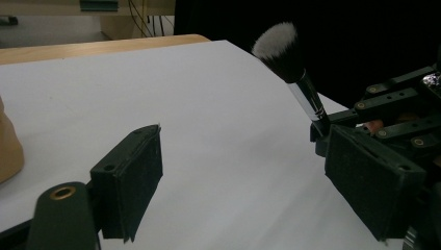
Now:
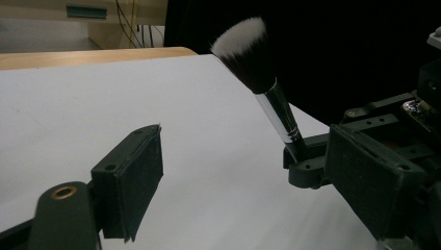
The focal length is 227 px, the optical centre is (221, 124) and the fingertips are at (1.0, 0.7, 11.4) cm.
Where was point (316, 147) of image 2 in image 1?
[340, 122]
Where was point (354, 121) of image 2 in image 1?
[374, 97]
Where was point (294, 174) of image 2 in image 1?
[321, 146]
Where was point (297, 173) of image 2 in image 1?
[323, 145]
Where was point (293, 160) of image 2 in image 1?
[320, 135]
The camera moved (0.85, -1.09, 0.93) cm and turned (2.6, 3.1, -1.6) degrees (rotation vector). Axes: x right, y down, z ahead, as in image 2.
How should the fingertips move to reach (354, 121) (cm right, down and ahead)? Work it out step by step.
In image 1: (374, 97)
Lens distortion: small
Without the rotation = (374, 97) rotated by (-2.6, -3.1, 1.6) degrees = (357, 112)
Parallax in y = 112 - 121 = -9 px, too small to triangulate
Estimated depth: about 18.1 cm
Right of the camera = (x - centre x) * depth / focal length = (354 - 221) * 18.1 / 227 = 10.6 cm
Down from the camera = (y - centre y) * depth / focal length = (121 - 124) * 18.1 / 227 = -0.2 cm
Offset = (right, down, depth) - fingertips = (10.6, -0.2, 18.1) - (1.0, 0.7, 11.4) = (9.6, -0.9, 6.7) cm
Between the fingers? no
